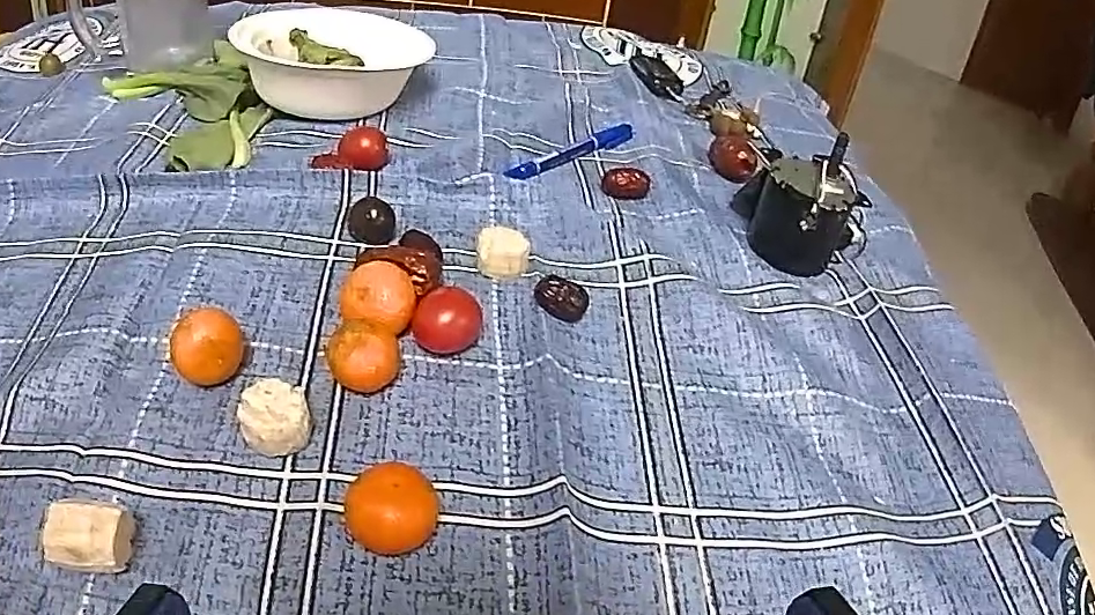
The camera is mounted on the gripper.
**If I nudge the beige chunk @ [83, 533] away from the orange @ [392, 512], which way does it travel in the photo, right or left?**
Left

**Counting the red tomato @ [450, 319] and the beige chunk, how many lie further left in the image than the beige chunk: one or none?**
None

